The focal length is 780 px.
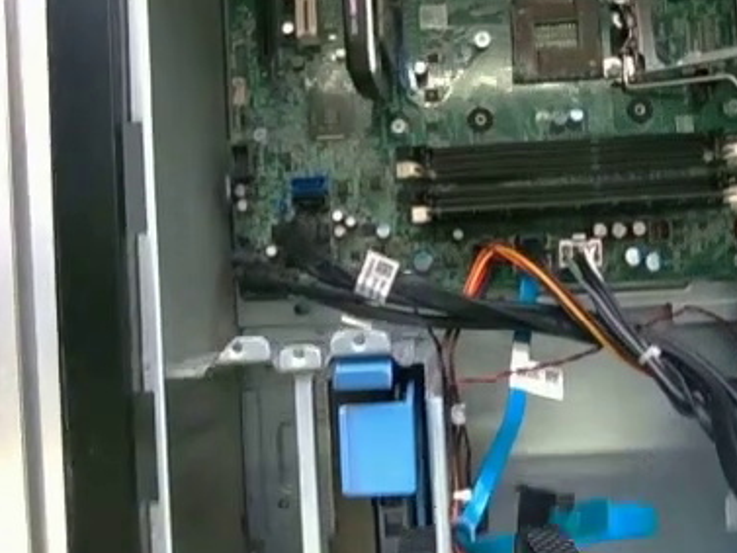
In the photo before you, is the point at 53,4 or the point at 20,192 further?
the point at 20,192

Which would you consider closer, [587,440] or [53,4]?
[53,4]

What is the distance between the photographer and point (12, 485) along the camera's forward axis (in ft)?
1.338

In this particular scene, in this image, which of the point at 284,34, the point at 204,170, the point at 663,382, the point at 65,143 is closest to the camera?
the point at 65,143

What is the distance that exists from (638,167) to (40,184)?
297mm

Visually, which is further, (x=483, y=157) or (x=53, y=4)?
(x=483, y=157)

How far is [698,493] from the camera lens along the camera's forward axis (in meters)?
0.362

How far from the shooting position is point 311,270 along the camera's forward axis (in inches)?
12.50

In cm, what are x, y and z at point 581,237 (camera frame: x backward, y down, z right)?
(-33.4, -1.7, 9.4)

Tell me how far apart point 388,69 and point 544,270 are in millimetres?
110

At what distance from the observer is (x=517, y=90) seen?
1.185 feet

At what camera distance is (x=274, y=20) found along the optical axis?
14.60 inches

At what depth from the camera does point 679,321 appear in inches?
14.07

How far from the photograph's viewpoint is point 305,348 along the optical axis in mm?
228

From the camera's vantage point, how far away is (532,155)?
0.352 m

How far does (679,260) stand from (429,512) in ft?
0.623

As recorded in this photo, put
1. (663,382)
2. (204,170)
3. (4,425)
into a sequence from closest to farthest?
(663,382) < (204,170) < (4,425)

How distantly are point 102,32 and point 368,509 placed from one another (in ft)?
0.510

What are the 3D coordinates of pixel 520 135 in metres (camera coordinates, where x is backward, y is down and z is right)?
(-0.361, -0.066, 0.072)

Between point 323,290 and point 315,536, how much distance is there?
108 millimetres

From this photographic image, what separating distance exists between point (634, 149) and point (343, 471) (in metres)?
0.211

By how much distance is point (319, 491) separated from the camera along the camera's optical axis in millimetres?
232

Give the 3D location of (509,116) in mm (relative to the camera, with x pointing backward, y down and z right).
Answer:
(-361, -76, 67)
